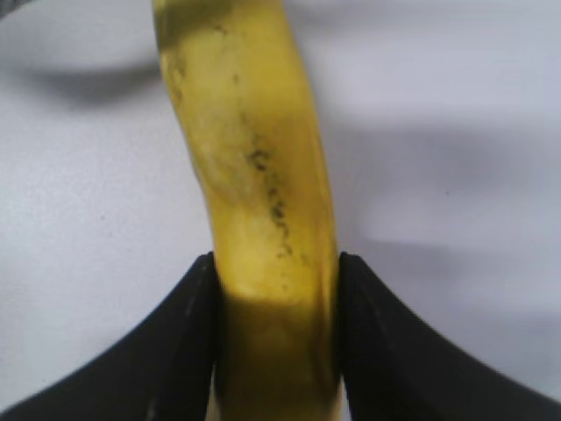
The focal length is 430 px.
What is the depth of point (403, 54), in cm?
14.5
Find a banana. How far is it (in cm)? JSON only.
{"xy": [232, 69], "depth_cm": 9.5}
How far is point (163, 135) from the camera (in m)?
0.135
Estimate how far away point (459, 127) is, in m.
0.147
